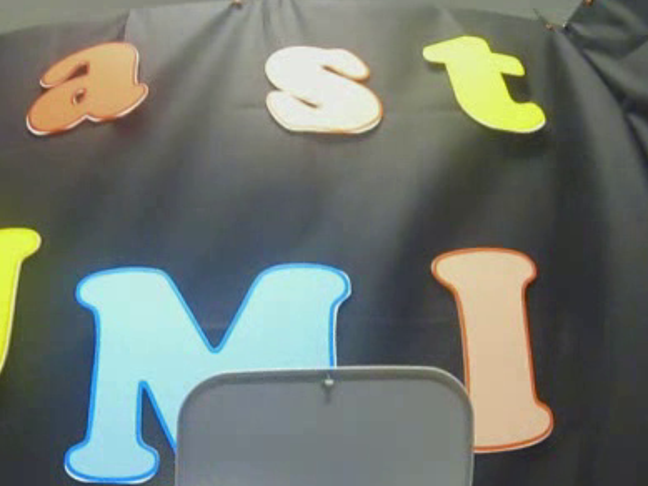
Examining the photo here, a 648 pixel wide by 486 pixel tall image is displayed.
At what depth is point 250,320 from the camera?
2.022 feet

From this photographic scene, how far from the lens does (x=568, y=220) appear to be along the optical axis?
753 mm

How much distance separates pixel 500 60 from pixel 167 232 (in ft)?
2.307

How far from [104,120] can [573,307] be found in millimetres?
751

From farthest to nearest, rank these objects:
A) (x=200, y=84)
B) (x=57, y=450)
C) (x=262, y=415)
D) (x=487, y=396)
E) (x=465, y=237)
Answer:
(x=200, y=84) → (x=465, y=237) → (x=487, y=396) → (x=57, y=450) → (x=262, y=415)

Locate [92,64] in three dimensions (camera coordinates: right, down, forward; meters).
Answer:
(-0.375, -0.377, 0.826)

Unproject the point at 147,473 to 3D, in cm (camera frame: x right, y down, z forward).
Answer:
(-19.2, 28.9, 51.4)

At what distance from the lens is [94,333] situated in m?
0.592

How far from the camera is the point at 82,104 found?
77.8cm

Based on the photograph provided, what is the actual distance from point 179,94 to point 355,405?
663mm

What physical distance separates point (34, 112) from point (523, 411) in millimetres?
882

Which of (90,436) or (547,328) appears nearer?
(90,436)

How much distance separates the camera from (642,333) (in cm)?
66.1

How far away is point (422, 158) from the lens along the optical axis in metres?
0.771

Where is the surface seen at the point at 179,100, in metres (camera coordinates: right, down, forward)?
(-0.212, -0.262, 0.791)

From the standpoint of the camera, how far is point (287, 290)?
25.21 inches

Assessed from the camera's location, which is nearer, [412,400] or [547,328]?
[412,400]

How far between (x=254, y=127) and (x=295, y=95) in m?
0.099

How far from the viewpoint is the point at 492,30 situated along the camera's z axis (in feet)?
3.156

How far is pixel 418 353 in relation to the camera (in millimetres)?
629

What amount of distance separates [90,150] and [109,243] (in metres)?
0.189

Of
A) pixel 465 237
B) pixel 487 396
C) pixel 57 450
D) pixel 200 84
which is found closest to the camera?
pixel 57 450

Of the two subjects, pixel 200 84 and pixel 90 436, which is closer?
pixel 90 436
